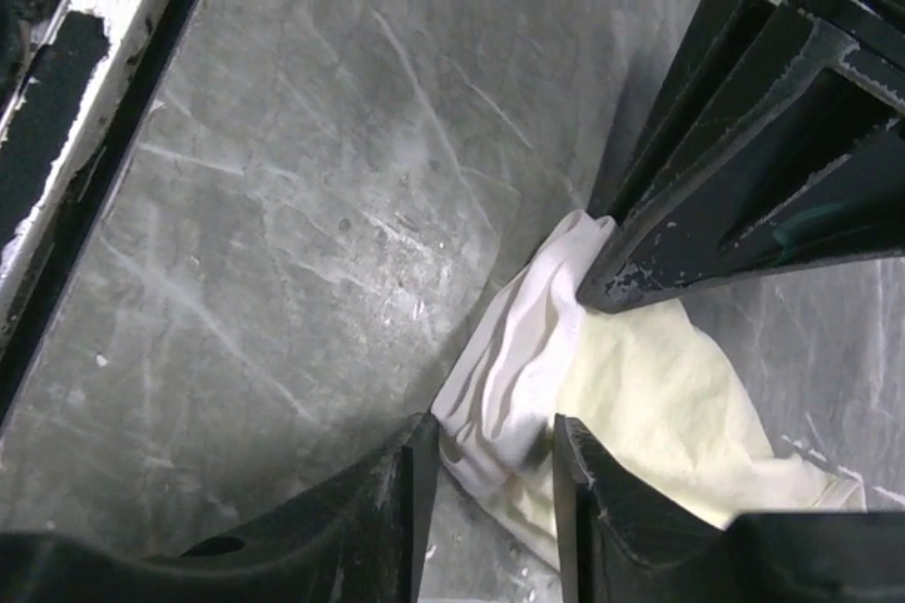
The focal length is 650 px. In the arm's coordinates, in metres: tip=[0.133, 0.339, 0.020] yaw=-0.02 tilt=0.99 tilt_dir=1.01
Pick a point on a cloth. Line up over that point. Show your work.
Cloth: at (630, 372)
Going straight down, the gripper lands at: (492, 433)
Gap right in the picture: about 0.047 m
Gap up in the picture: about 0.012 m
Picture right, in the arm's axes = (cos(yaw), sin(yaw)) = (cos(-0.02), sin(-0.02)) = (1.000, -0.020)
Picture up, in the arm's axes = (-sin(yaw), cos(yaw)) = (0.020, 1.000)
Move = gap right * picture right + gap up * picture up = 0.047 * (1.000, -0.020) + 0.012 * (0.020, 1.000) = (0.047, 0.011) m
New position = tip + move = (0.133, 0.339) + (0.047, 0.011) = (0.180, 0.350) m
Length of the move = sqrt(0.047^2 + 0.011^2) = 0.048 m
Lined up before moving (within 0.02 m)? 0.048 >= 0.02, so no
